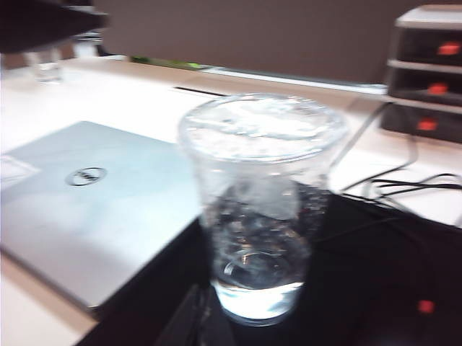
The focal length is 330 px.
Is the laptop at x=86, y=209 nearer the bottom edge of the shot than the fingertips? No.
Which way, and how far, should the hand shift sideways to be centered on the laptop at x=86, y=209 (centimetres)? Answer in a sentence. Lining my fingers up with the laptop at x=86, y=209 takes a sideways move of 14.7 centimetres left.
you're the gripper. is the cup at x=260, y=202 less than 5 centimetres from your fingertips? No
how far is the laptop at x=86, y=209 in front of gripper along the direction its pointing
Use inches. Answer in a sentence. Only counting the approach direction, the laptop at x=86, y=209 is forward of the fingertip plane by 7.9 inches.
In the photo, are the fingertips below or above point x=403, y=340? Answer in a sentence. The fingertips appear above point x=403, y=340 in the photo.
